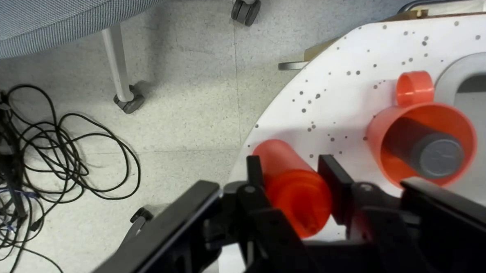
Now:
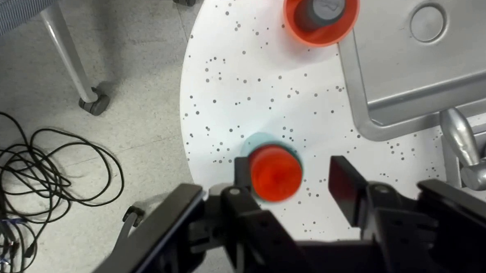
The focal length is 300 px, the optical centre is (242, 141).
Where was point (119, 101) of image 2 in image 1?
[153, 104]
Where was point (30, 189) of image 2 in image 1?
[49, 168]
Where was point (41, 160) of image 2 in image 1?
[66, 143]
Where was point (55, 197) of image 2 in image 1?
[70, 180]
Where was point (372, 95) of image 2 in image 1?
hidden
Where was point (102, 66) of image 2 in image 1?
[144, 65]
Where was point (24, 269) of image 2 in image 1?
[27, 241]
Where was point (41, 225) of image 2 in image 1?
[51, 204]
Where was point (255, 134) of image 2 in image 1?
hidden
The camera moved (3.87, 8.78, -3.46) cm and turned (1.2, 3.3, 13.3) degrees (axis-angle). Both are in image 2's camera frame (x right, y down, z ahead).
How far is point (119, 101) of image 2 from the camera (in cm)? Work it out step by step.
Same point in image 1: (153, 104)
Lens distortion: small
With the camera's turn undone = (153, 104) rotated by (-1.2, -3.3, -13.3) degrees = (129, 133)
Disparity in y = 133 - 101 = 32 px
Pixels from centre = 133 - 141 = -8 px
Depth = (focal length · move down - pixels from centre · move ahead) / disparity = (300 · 8.78 - (-8) · (-3.46)) / 32 = (2634 - 27.68) / 32 = 2606.32 / 32 = 81.4 cm
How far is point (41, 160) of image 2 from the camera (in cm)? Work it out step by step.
Same point in image 1: (66, 143)
Lens distortion: small
With the camera's turn undone = (66, 143) rotated by (-1.2, -3.3, -13.3) degrees = (48, 193)
Disparity in y = 193 - 160 = 33 px
Pixels from centre = 193 - 141 = 52 px
Depth = (focal length · move down - pixels from centre · move ahead) / disparity = (300 · 8.78 - 52 · (-3.46)) / 33 = (2634 - (-179.92)) / 33 = 2813.92 / 33 = 85.3 cm
